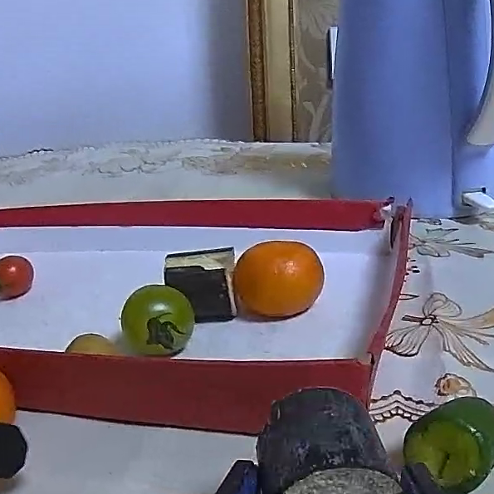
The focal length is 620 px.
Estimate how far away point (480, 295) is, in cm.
33.7
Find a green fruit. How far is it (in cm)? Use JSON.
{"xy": [458, 439], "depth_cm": 19.6}
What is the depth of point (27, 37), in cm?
94.9
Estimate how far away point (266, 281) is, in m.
0.302
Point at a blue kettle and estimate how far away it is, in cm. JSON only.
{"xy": [435, 23], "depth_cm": 40.3}
